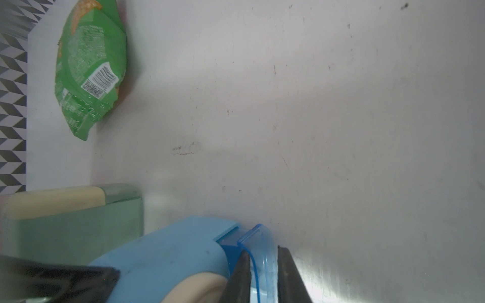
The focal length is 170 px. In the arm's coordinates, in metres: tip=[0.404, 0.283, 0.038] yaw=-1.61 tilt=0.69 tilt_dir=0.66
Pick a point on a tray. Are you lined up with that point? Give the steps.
Tray: at (262, 243)
Spot straight below the gripper: (275, 239)
Error right in the image: about -0.006 m
Error up in the image: about -0.001 m
Image right, in the arm's axes = (cos(yaw), sin(yaw)) = (cos(-1.61), sin(-1.61)) = (-0.039, -0.999)
Image up, in the arm's axes = (-sin(yaw), cos(yaw)) = (0.999, -0.039)
Move = error right * image right + error up * image up = -0.006 * (-0.039, -0.999) + (-0.001) * (0.999, -0.039) = (-0.001, 0.006) m
New position = tip + move = (0.404, 0.283) + (-0.001, 0.006) = (0.403, 0.289) m
Distance to move = sqrt((-0.001)^2 + 0.006^2) = 0.006 m
Lined up (within 0.02 m)? 0.006 < 0.02, so yes
